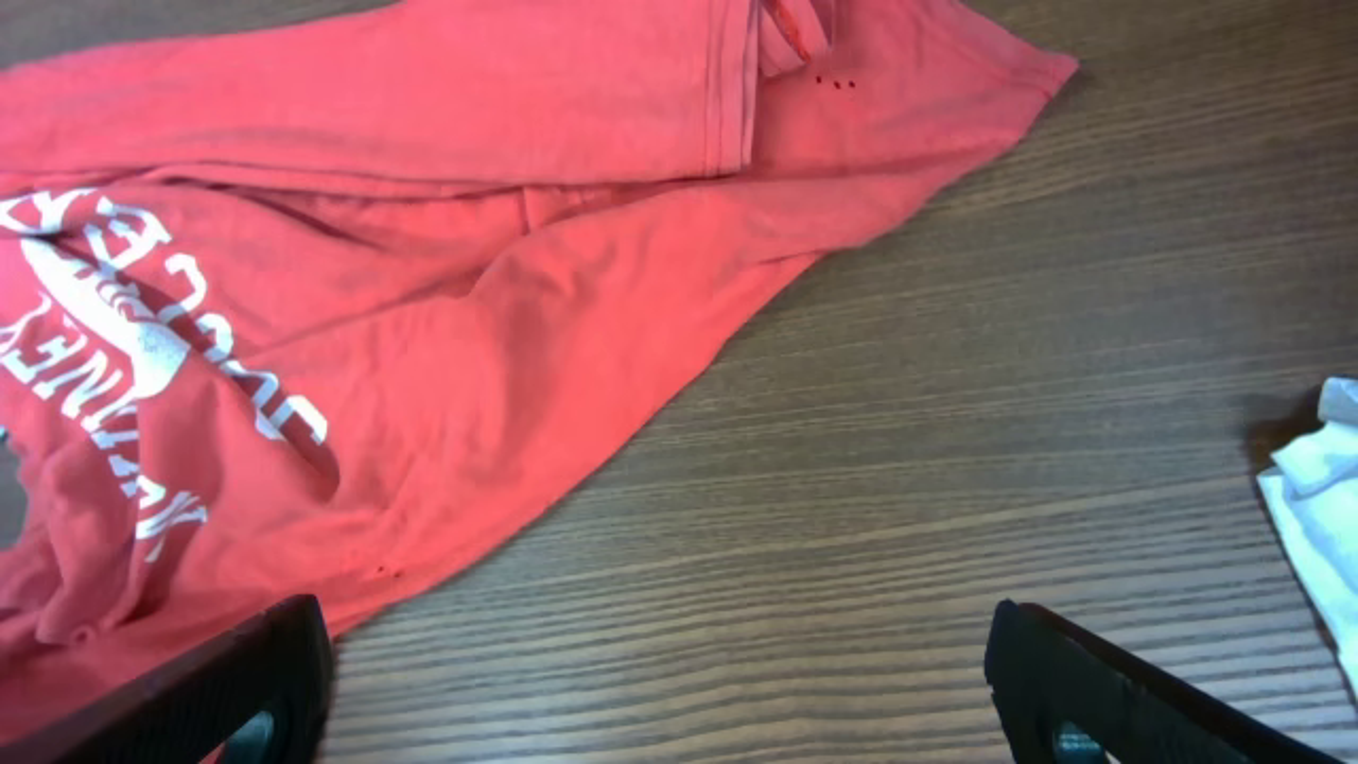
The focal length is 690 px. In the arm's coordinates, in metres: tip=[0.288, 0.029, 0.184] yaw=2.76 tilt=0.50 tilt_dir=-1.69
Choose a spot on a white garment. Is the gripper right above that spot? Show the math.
White garment: pixel (1308, 487)
Going straight down, the gripper lands at: (740, 490)
Offset right in the image ≈ 0.203 m
Offset up in the image ≈ 0.006 m
Image right, in the arm's axes = (cos(yaw), sin(yaw)) = (cos(2.76), sin(2.76)) = (-0.928, 0.372)
Image up, in the arm's axes = (-sin(yaw), cos(yaw)) = (-0.372, -0.928)
Move = offset right × image right + offset up × image up = 0.203 × (-0.928, 0.372) + 0.006 × (-0.372, -0.928) = (-0.191, 0.070) m
Goal = tip + move = (0.288, 0.029) + (-0.191, 0.070) = (0.097, 0.099) m
Distance to move = √((-0.191)² + 0.070²) = 0.203 m
Lined up (within 0.02 m)? 0.203 ≥ 0.02, so no
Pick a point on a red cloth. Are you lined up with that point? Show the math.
Red cloth: pixel (404, 230)
Going straight down, the gripper lands at: (740, 490)
Offset right in the image ≈ -0.154 m
Offset up in the image ≈ 0.116 m
Image right, in the arm's axes = (cos(yaw), sin(yaw)) = (cos(2.76), sin(2.76)) = (-0.928, 0.372)
Image up, in the arm's axes = (-sin(yaw), cos(yaw)) = (-0.372, -0.928)
Move = offset right × image right + offset up × image up = -0.154 × (-0.928, 0.372) + 0.116 × (-0.372, -0.928) = (0.100, -0.165) m
Goal = tip + move = (0.288, 0.029) + (0.100, -0.165) = (0.388, -0.136) m
Distance to move = √(0.100² + (-0.165)²) = 0.193 m
Lined up (within 0.02 m)? 0.193 ≥ 0.02, so no
